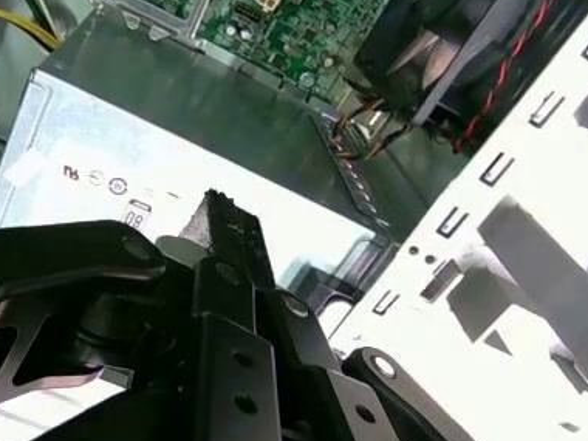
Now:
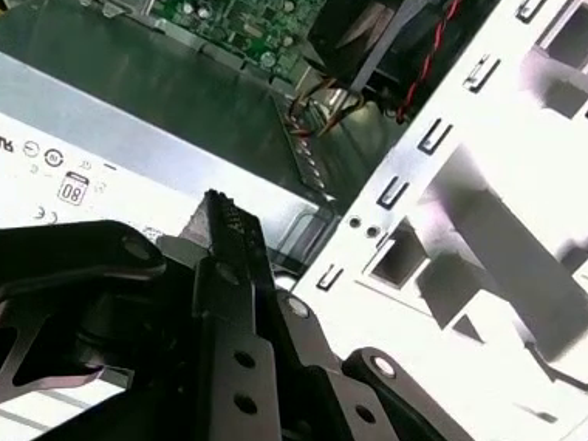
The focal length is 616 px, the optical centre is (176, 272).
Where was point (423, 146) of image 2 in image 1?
[484, 178]
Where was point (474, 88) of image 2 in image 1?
[537, 124]
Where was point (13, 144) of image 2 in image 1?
[78, 173]
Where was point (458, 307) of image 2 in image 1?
[489, 321]
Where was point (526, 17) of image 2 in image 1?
out of view
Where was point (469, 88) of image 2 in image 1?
[532, 124]
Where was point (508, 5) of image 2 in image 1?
[575, 44]
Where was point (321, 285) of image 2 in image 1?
[376, 310]
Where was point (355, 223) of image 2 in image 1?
[413, 251]
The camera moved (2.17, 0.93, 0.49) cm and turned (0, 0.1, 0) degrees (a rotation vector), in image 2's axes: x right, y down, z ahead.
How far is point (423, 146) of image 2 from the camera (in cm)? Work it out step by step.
Same point in image 1: (484, 178)
Lens distortion: small
Corrected for the turn = (484, 178) rotated by (0, -0.1, 0) degrees = (483, 178)
Disparity in x = 483 - 423 = 60 px
Pixels from centre = 483 - 176 = 307 px
Depth = (focal length * move right - pixels from centre * move ahead) / disparity = (616 * 2.17 - 307 * 0.49) / 60 = (1336.72 - 150.43) / 60 = 1186.29 / 60 = 19.8 cm
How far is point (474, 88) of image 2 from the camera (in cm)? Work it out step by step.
Same point in image 1: (537, 124)
Lens distortion: small
Corrected for the turn = (537, 124) rotated by (0, -0.1, 0) degrees = (536, 124)
Disparity in x = 536 - 474 = 62 px
Pixels from centre = 536 - 176 = 360 px
Depth = (focal length * move right - pixels from centre * move ahead) / disparity = (616 * 2.17 - 360 * 0.49) / 62 = (1336.72 - 176.4) / 62 = 1160.32 / 62 = 18.7 cm
